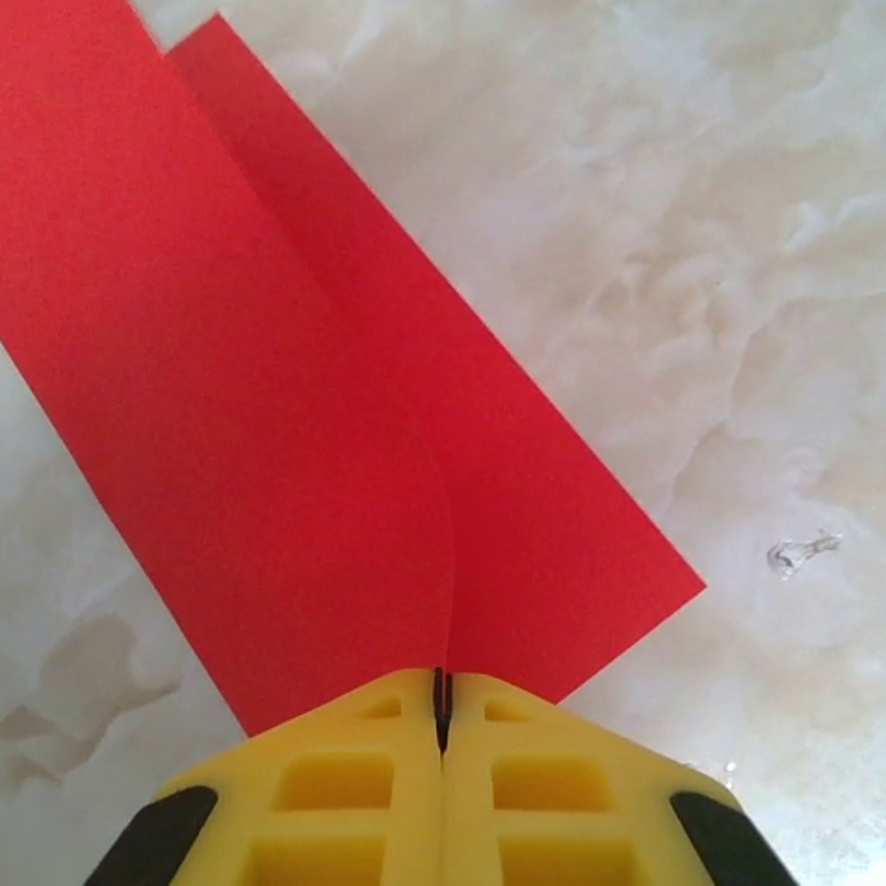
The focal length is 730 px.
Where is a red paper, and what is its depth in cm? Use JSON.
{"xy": [342, 485], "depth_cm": 16.7}
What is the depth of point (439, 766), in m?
0.068
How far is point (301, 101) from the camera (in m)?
0.192
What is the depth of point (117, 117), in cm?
19.4
